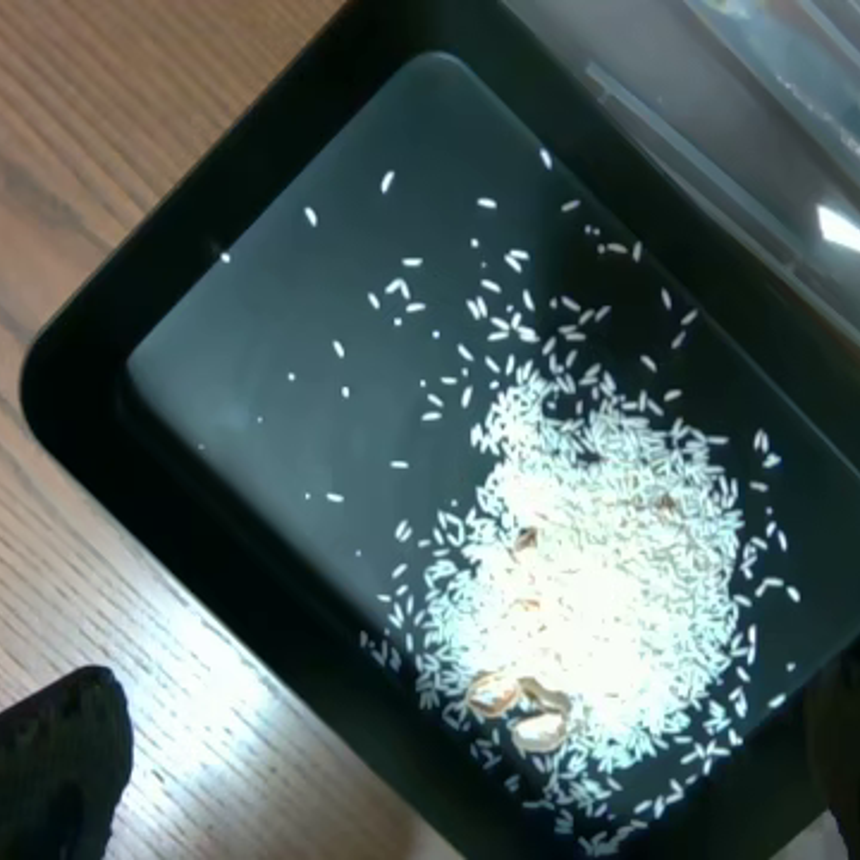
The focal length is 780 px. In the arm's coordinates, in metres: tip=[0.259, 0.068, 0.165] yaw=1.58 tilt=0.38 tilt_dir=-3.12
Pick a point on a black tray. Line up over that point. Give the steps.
Black tray: pixel (80, 395)
Spot straight below the gripper: (465, 492)
Error right in the picture ≈ -0.127 m
Error up in the picture ≈ 0.033 m
Picture right, in the arm's axes = (cos(yaw), sin(yaw)) = (cos(1.58), sin(1.58)) = (-0.009, 1.000)
Picture up, in the arm's axes = (-sin(yaw), cos(yaw)) = (-1.000, -0.009)
Move = error right × picture right + error up × picture up = -0.127 × (-0.009, 1.000) + 0.033 × (-1.000, -0.009) = (-0.032, -0.127) m
New position = tip + move = (0.259, 0.068) + (-0.032, -0.127) = (0.227, -0.059) m
Length of the move = √((-0.032)² + (-0.127)²) = 0.131 m
Lined up before moving (within 0.02 m)? 0.131 ≥ 0.02, so no
